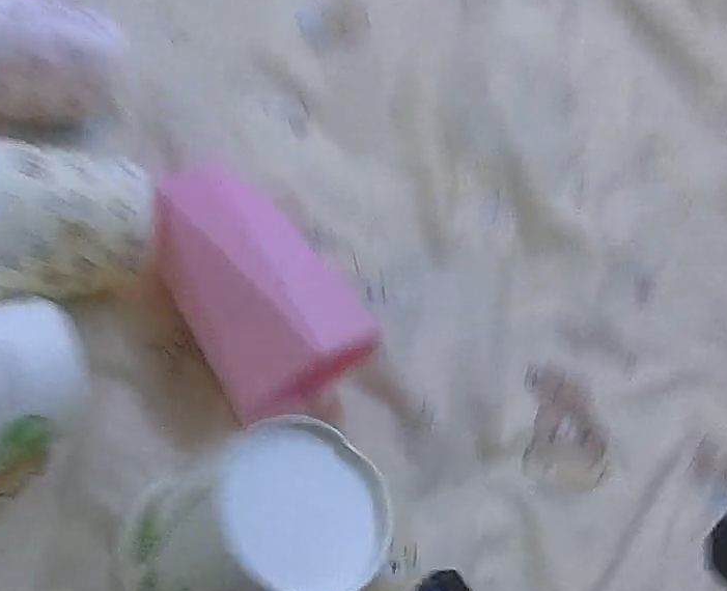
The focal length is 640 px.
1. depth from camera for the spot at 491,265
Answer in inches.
Depth: 14.2 inches.
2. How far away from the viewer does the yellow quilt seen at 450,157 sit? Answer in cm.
Somewhere near 37.9 centimetres.
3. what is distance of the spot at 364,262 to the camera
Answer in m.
Roughly 0.319 metres.
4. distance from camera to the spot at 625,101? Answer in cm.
It's 50.2 centimetres away.
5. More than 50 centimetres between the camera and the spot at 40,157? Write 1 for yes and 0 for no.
0
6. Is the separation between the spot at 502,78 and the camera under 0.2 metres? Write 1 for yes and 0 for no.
0
